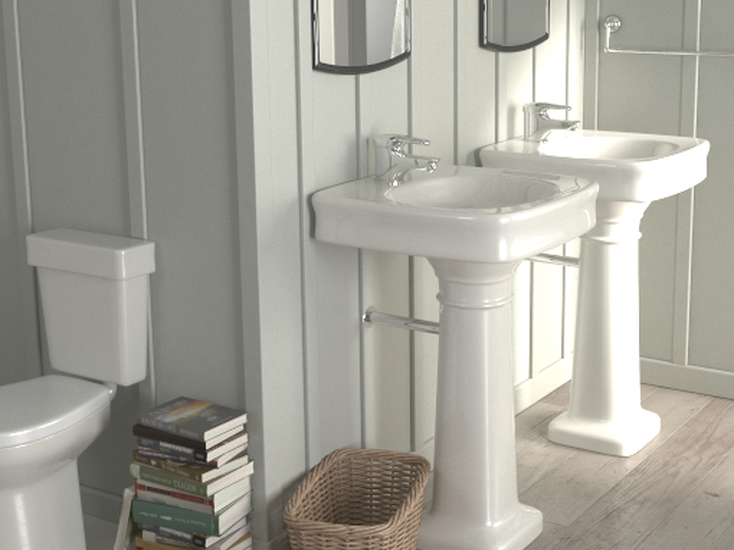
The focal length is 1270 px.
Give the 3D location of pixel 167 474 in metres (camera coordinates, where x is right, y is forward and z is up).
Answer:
(-0.45, 2.93, -0.45)

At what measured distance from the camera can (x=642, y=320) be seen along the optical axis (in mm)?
4318

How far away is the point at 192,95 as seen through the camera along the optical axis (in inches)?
114

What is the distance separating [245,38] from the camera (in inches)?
109

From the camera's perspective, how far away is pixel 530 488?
3532 millimetres

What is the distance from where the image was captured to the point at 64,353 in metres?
3.17

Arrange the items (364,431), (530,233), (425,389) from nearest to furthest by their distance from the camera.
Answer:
(530,233), (364,431), (425,389)

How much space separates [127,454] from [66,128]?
833mm

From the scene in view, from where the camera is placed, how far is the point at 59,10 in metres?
3.08

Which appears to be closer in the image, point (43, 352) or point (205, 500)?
point (205, 500)

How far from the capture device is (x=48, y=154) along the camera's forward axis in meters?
3.21

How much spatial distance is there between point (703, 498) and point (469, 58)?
1373 millimetres

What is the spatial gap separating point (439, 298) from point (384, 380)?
0.43 metres

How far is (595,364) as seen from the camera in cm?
377

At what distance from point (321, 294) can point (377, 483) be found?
52 centimetres

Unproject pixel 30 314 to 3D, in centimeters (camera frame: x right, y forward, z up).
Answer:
(-87, 336, -10)

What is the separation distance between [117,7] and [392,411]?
1284 mm

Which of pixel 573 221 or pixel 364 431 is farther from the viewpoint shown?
pixel 364 431

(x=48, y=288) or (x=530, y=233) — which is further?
(x=48, y=288)

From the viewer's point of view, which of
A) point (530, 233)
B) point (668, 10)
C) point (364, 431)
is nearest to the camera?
point (530, 233)

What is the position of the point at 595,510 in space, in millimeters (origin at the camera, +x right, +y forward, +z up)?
(605, 3388, -623)

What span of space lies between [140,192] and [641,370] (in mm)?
2040

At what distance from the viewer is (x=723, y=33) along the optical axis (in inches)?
155
